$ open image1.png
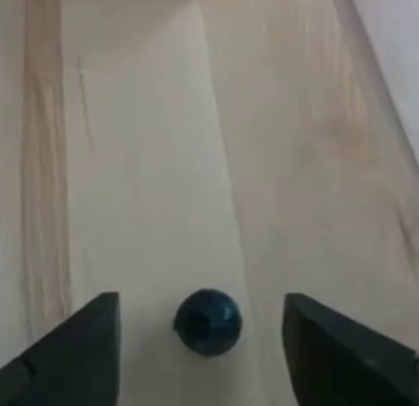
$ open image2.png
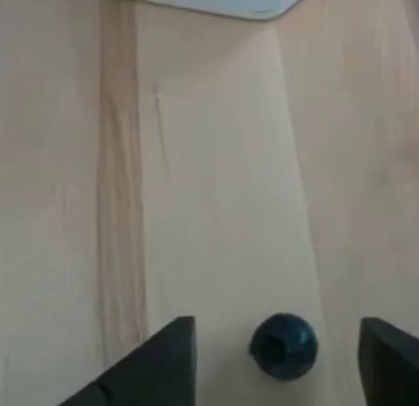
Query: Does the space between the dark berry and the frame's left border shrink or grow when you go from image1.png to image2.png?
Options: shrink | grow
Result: grow
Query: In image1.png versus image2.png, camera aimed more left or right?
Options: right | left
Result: right
